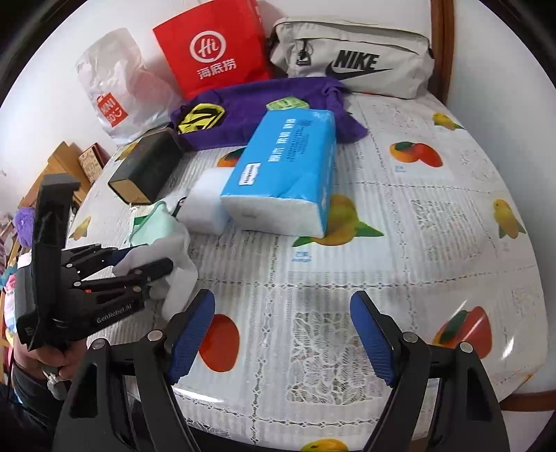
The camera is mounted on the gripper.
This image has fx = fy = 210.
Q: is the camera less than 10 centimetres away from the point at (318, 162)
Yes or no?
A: no
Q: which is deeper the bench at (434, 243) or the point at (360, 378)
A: the bench at (434, 243)
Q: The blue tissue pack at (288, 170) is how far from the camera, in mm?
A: 176 millimetres
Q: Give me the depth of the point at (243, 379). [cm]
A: 14.8 centimetres
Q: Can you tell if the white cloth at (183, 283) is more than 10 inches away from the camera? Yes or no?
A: no
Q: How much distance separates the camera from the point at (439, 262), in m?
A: 0.165 metres
